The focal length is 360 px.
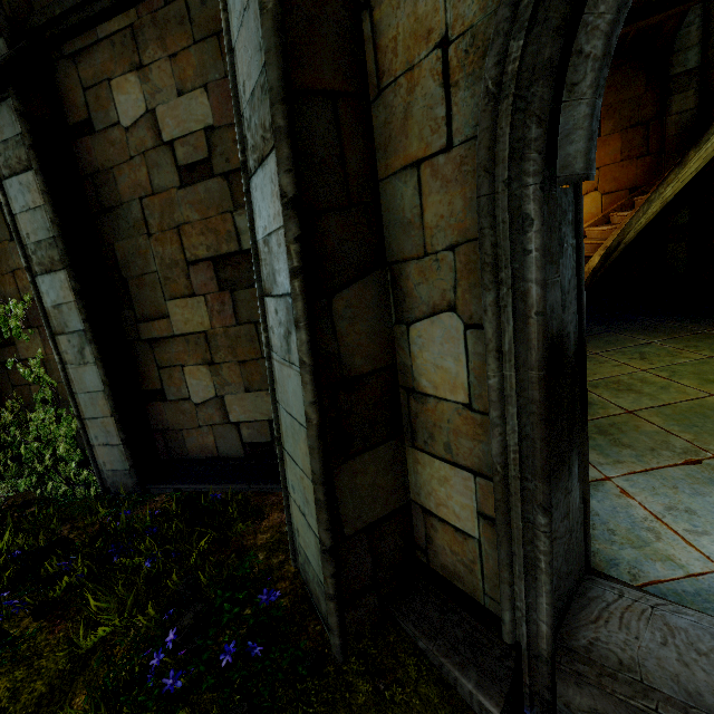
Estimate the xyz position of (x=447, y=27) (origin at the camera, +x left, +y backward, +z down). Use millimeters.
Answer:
(-412, -1619, -1495)

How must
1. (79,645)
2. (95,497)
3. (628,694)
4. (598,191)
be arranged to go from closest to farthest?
(628,694) < (79,645) < (95,497) < (598,191)

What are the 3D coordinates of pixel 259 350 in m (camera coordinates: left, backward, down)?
(1.21, -4.43, -0.08)

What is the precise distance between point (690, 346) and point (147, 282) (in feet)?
29.0

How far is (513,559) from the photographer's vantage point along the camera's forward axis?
6.44 ft

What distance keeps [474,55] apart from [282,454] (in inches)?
108

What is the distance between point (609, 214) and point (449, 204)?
870 cm

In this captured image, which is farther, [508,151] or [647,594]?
[647,594]

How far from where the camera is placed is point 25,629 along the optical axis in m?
3.07

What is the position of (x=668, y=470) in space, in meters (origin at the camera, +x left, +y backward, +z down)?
(-3.11, -3.56, 1.13)

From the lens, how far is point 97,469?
4988 mm

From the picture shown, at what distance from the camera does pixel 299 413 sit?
231cm

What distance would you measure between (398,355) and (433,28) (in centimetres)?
170

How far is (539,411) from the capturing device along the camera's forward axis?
1663 mm

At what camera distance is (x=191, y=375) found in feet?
15.8

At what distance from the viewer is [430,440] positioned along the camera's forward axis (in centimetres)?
235

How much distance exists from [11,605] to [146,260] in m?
3.76

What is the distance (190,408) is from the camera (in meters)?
4.93

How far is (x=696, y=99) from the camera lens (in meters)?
7.18

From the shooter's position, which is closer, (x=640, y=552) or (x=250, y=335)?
(x=640, y=552)

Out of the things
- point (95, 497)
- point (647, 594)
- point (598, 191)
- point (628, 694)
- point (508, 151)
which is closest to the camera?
point (508, 151)

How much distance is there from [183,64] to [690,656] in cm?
638

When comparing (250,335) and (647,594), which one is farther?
(250,335)
